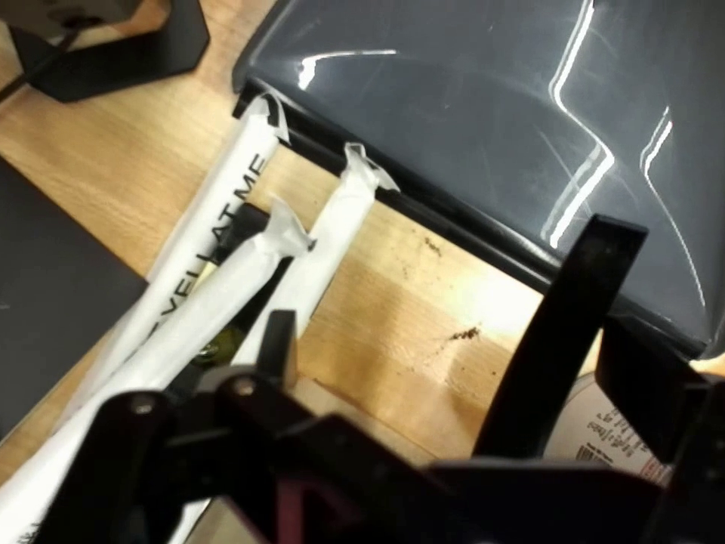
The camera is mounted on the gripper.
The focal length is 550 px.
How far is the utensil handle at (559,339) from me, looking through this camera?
about 15.1 cm
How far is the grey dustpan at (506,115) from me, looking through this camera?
about 21.8 cm
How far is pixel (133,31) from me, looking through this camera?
about 19.4 cm
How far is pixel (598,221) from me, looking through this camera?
about 14.5 cm
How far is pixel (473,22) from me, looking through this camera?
about 21.1 cm
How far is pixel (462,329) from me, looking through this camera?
about 23.5 cm
